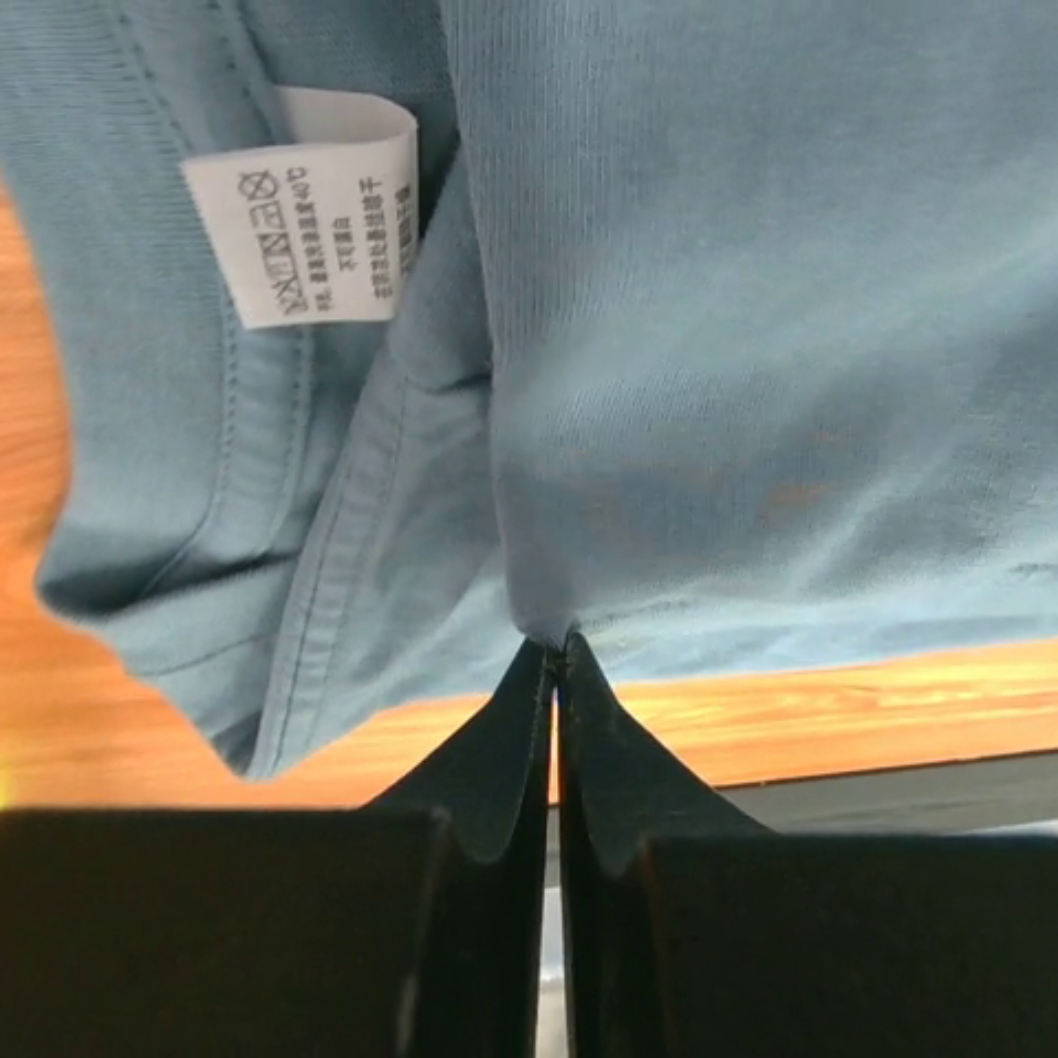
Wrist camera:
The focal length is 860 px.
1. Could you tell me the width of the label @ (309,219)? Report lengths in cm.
2.0 centimeters, roughly.
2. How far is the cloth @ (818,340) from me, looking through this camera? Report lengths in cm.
Approximately 10.6 centimeters.
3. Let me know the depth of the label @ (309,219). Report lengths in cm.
7.9 centimeters from the camera.
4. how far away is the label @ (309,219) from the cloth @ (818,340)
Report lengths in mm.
Around 61 millimeters, point to point.
